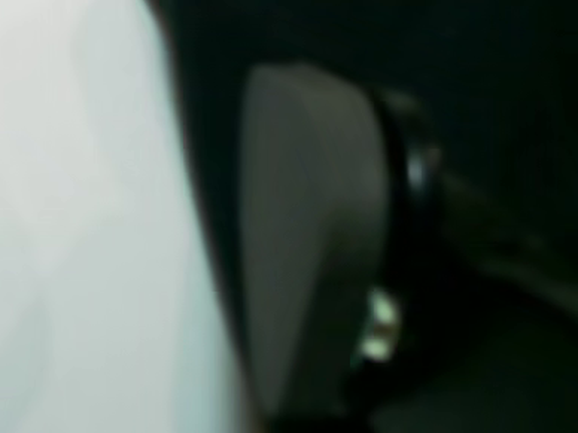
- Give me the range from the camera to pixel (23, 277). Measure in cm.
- Around 11.2cm.
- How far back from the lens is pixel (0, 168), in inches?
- Around 4.4in.
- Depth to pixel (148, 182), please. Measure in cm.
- Around 12.4cm.
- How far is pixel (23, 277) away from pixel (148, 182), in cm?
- Around 2.5cm.
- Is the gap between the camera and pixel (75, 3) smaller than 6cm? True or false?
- False.
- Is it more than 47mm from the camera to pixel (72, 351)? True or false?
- True.
